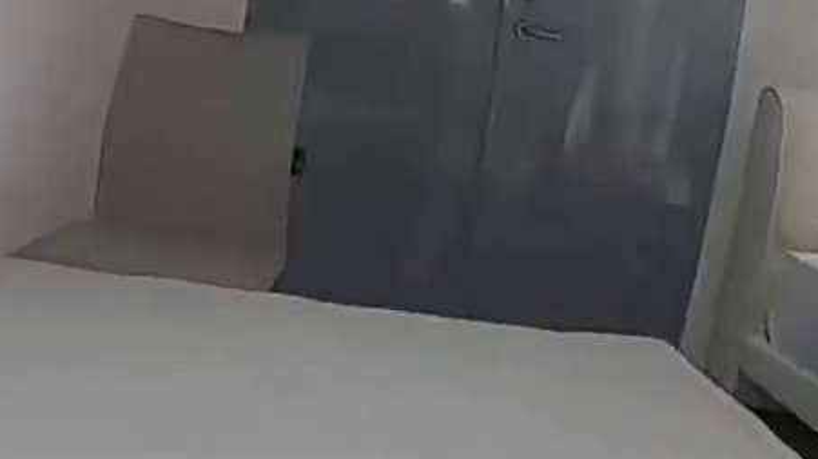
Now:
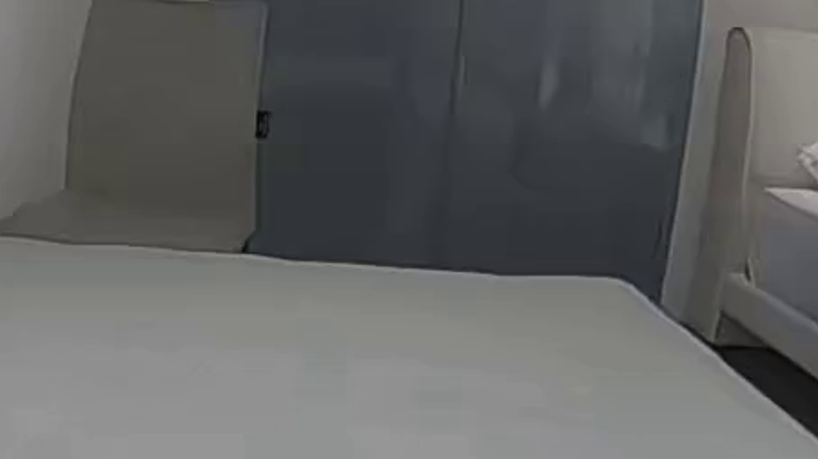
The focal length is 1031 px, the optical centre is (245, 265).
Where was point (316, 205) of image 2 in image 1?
[343, 245]
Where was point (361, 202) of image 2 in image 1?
[384, 244]
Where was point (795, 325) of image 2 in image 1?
[815, 391]
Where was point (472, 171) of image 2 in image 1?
[497, 219]
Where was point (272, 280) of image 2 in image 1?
[314, 322]
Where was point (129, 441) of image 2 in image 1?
out of view
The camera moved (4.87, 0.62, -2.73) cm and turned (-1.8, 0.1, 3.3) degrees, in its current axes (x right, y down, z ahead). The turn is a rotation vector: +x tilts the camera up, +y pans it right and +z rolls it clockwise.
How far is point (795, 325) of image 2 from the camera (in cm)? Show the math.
In image 1: (815, 391)
Lens distortion: too large to triangulate
Depth ≈ 242.2 cm
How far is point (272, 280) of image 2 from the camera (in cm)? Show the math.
In image 1: (314, 322)
Lens distortion: small
Without the rotation = (314, 322) rotated by (1.8, -0.1, -3.3) degrees = (314, 286)
Parallax in x = 314 − 272 = 42 px
Pixels from centre = 314 − 245 = 69 px
Depth = (focal length × move right − pixels from centre × move ahead) / parallax = (1031 × 4.87 − 69 × (-2.73)) / 42 = (5020.97 − (-188.37)) / 42 = 5209.34 / 42 = 124.0 cm
